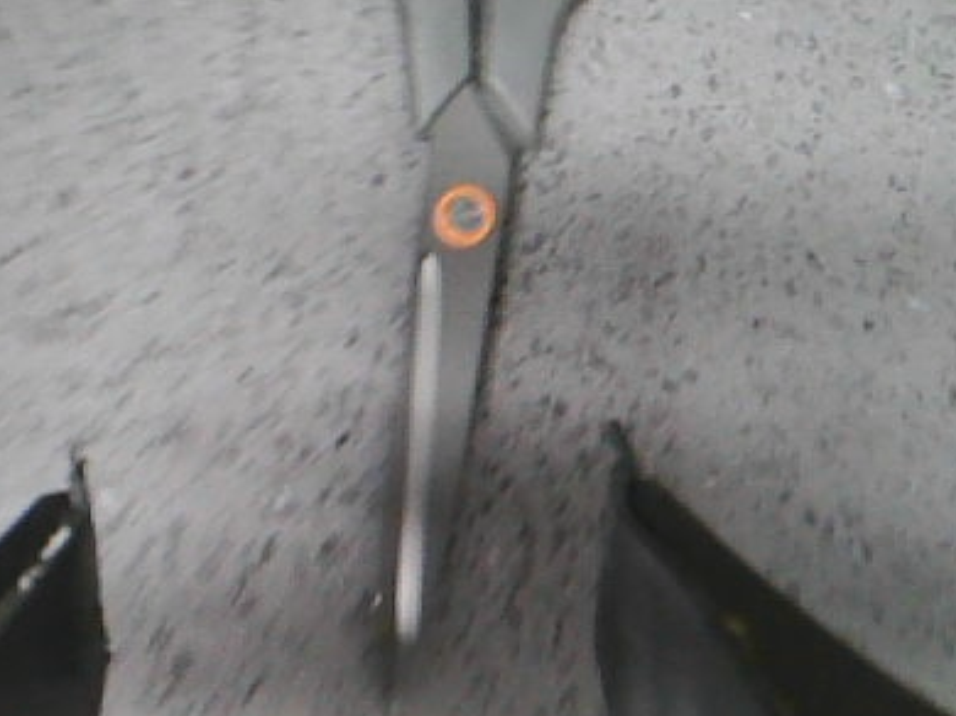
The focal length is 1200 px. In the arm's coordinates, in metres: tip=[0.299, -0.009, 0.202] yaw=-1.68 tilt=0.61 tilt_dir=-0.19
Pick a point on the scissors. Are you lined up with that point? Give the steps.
Scissors: at (486, 8)
Where the gripper would land, going straight down: (325, 563)
Offset right in the image ~ 0.032 m
Offset up in the image ~ 0.099 m
Image right, in the arm's axes = (cos(yaw), sin(yaw)) = (cos(-1.68), sin(-1.68)) = (-0.109, -0.994)
Image up, in the arm's axes = (-sin(yaw), cos(yaw)) = (0.994, -0.109)
Move = offset right * image right + offset up * image up = 0.032 * (-0.109, -0.994) + 0.099 * (0.994, -0.109) = (0.095, -0.043) m
New position = tip + move = (0.299, -0.009) + (0.095, -0.043) = (0.394, -0.052) m
Distance to move = sqrt(0.095**2 + (-0.043)**2) = 0.104 m
Lined up (within 0.02 m)? 0.104 >= 0.02, so no
